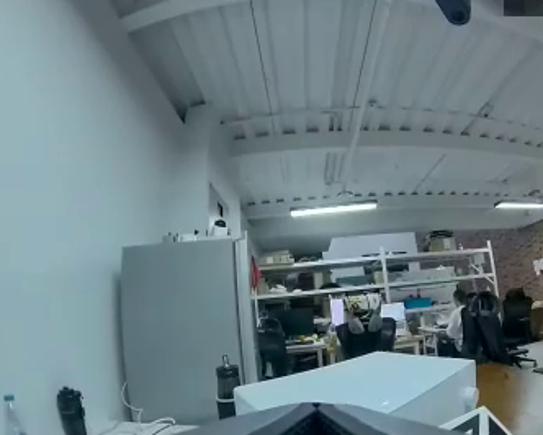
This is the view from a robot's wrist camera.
Input: Tell me the distance from the viewpoint to the microwave at (x=362, y=380). (in metres) Digits only.
Output: 0.38
Input: How much more distant than the point at (x=426, y=97) is the point at (x=278, y=231)? (in metres) Digits only.
Output: 2.16
Input: Is the point at (x=440, y=115) nearer the camera than the point at (x=252, y=380) is?
Output: No.
